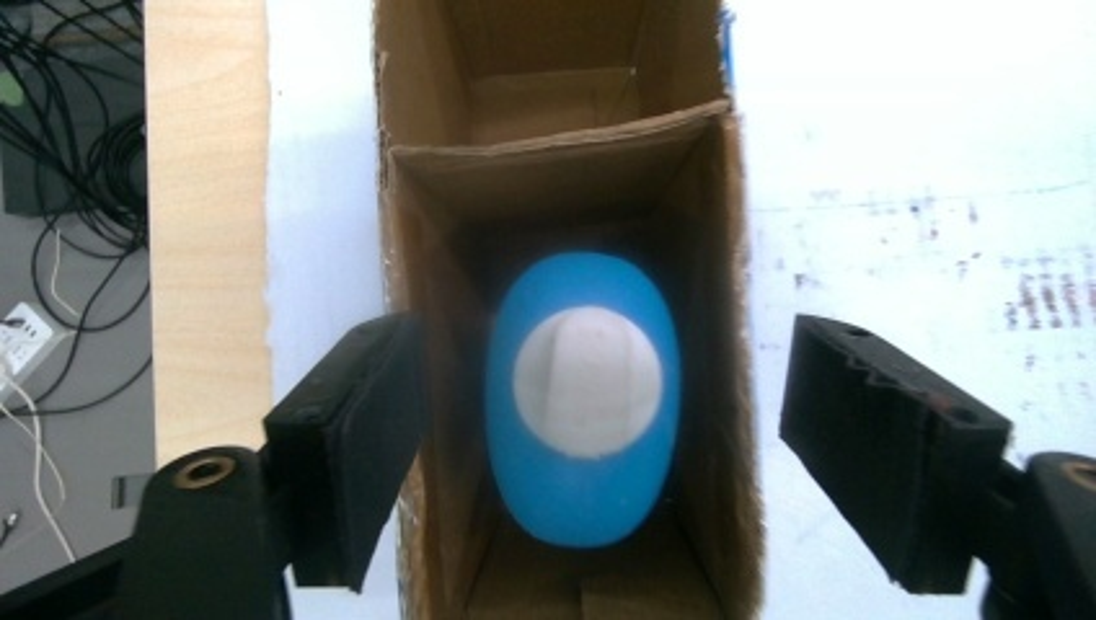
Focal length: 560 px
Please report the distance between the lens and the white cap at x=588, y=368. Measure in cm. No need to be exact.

Depth: 12 centimetres.

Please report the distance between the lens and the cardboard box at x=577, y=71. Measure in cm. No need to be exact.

Depth: 31 centimetres.

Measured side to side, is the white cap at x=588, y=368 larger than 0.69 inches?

Yes.

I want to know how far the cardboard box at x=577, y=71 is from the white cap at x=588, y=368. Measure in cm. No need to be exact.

~24 centimetres

